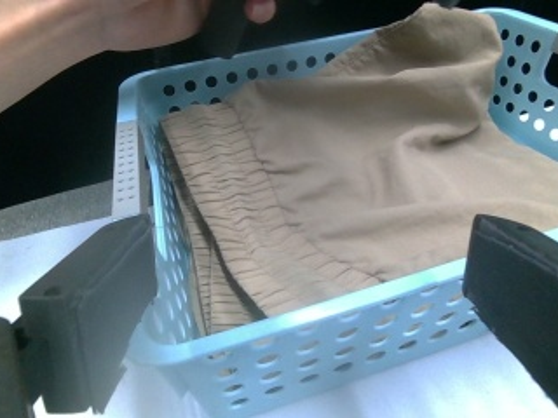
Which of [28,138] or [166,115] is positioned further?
[28,138]

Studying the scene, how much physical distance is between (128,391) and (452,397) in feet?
0.495

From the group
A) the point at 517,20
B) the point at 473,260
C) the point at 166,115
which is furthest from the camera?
the point at 517,20

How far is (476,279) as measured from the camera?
0.091 meters

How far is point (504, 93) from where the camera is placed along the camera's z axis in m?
0.297

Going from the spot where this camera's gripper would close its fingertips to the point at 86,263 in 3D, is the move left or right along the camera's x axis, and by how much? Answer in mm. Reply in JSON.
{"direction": "left", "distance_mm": 44}

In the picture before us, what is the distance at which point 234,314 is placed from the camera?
17.9 cm

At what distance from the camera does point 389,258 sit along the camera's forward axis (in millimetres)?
188

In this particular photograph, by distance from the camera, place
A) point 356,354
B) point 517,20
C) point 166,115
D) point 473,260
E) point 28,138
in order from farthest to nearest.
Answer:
point 28,138 > point 517,20 > point 166,115 > point 356,354 > point 473,260

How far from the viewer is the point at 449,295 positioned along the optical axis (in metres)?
0.137

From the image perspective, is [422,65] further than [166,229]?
Yes

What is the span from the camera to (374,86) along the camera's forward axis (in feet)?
0.829

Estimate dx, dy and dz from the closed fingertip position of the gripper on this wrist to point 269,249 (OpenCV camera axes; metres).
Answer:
(-0.013, 0.015, 0.088)

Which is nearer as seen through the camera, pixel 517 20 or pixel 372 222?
pixel 372 222

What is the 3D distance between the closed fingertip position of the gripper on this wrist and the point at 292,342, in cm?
4.0

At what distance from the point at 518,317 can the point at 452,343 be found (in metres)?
0.114

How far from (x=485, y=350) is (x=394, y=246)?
0.213 ft

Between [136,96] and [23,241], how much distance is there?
0.130 metres

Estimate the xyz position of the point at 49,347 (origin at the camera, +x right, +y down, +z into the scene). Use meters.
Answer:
(-0.037, 0.022, 0.061)

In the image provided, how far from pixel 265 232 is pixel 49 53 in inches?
5.83

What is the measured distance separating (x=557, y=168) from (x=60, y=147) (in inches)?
45.88

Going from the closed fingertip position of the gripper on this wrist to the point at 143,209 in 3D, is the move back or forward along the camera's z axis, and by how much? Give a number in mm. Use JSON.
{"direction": "forward", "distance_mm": 40}

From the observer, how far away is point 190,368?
116mm

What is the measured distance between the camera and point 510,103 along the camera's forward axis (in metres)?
0.297

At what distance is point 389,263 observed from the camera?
0.602 feet

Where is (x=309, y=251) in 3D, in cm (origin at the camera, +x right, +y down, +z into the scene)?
(1.6, 2.2, 19.9)

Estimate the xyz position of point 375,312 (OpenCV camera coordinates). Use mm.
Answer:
(33, 35, 128)
